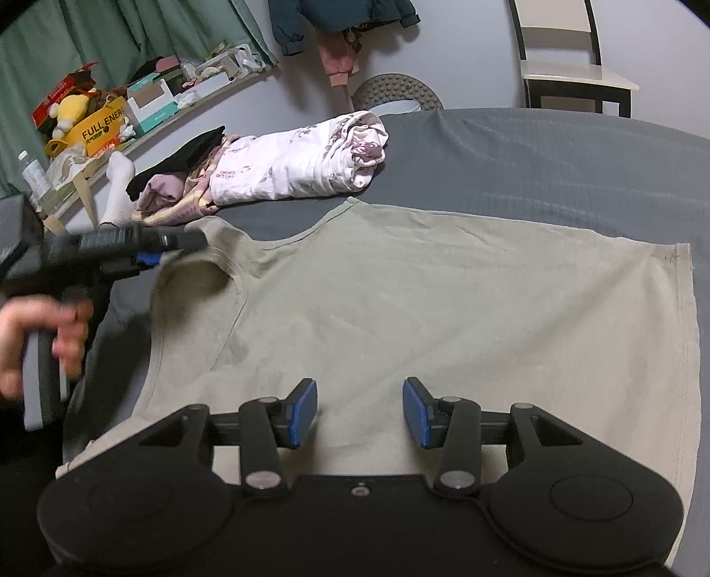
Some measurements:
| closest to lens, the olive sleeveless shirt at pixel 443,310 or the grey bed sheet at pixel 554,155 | the olive sleeveless shirt |
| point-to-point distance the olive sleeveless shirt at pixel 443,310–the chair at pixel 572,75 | 114.0 cm |
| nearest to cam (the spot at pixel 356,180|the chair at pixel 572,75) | the spot at pixel 356,180 |
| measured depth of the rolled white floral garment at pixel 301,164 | 35.8 cm |
